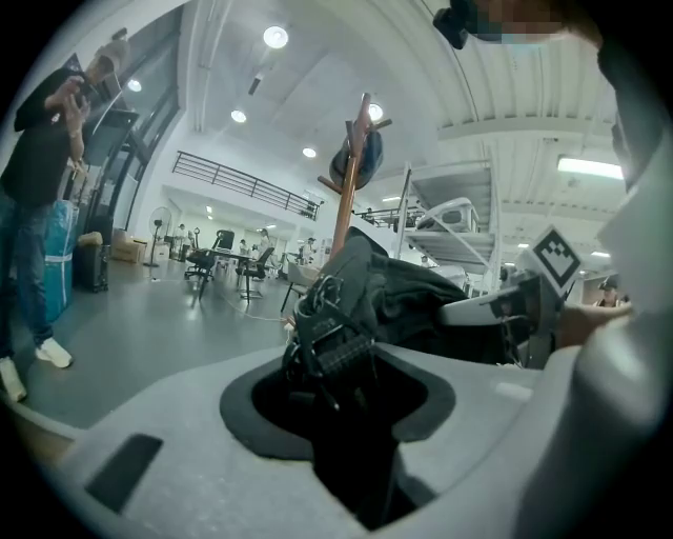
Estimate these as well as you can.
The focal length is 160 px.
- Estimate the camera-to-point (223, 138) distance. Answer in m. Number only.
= 3.84
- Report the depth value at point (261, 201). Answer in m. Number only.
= 5.34
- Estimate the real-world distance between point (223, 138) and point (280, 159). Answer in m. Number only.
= 2.28
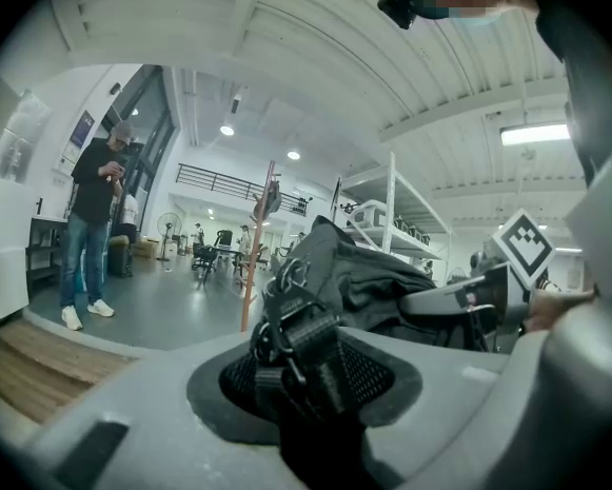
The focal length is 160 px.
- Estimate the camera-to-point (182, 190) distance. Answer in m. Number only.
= 4.94
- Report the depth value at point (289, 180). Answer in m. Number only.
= 7.24
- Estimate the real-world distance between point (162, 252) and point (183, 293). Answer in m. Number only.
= 3.07
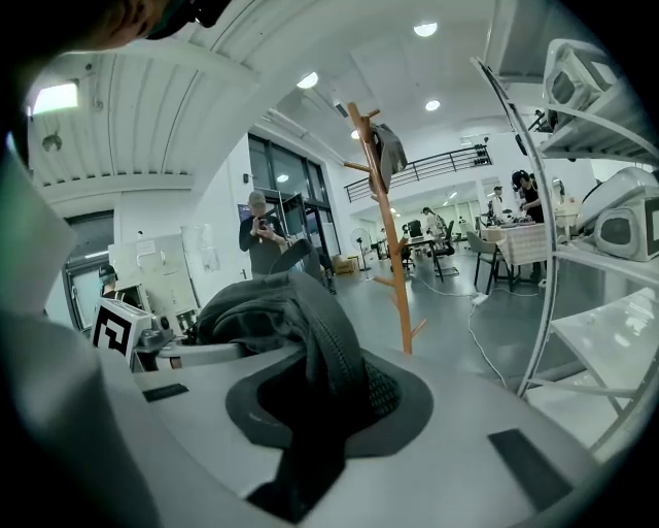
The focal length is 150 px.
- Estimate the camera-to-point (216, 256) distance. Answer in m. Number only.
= 1.93
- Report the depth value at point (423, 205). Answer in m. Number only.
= 5.25
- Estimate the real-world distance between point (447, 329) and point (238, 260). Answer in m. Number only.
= 3.01
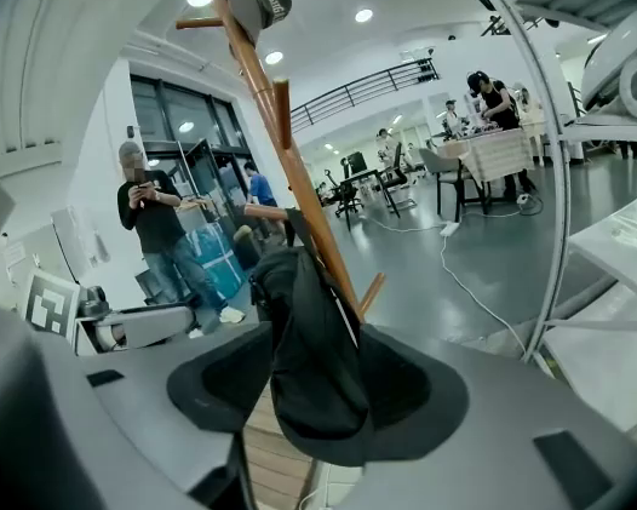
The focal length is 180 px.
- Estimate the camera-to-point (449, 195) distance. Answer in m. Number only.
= 2.24
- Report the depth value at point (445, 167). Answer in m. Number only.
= 1.38
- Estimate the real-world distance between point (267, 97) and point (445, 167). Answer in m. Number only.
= 1.82
